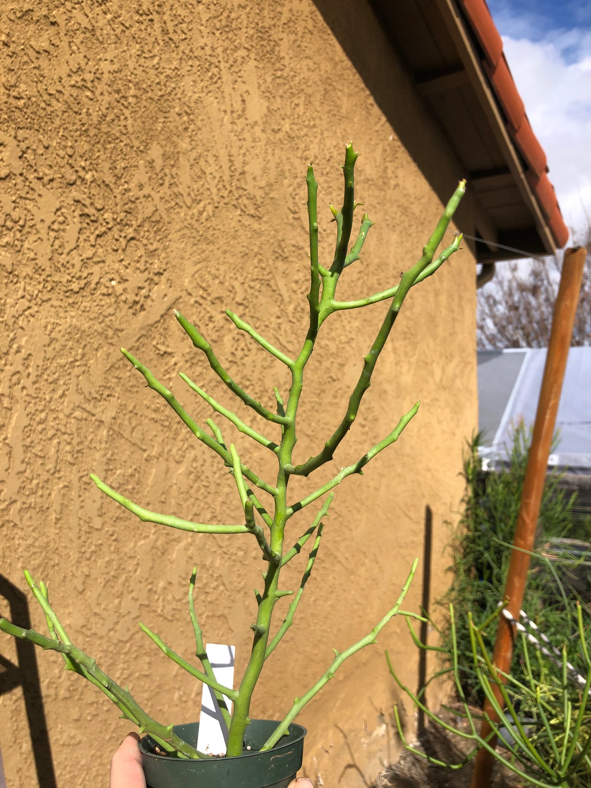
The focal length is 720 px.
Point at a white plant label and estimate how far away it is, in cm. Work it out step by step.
Pixel: (210, 702)
Edge pixels: (210, 754), (222, 645)
Size in pixels = sqrt((222 - 210)^2 + (754 - 645)^2) = 110 px
Physical size ≈ 7.8 cm
Depth = focal length * physical size / size in pixels = 720 * 7.8 / 110 = 51.1 cm
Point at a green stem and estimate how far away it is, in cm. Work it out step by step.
Pixel: (336, 666)
Edge pixels: (261, 749), (417, 559)
Size in pixels = sqrt((417 - 261)^2 + (749 - 559)^2) = 246 px
Physical size ≈ 17.2 cm
Depth = focal length * physical size / size in pixels = 720 * 17.2 / 246 = 50.3 cm
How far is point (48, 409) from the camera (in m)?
0.70
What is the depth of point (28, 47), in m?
0.69
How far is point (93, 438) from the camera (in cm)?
75.6
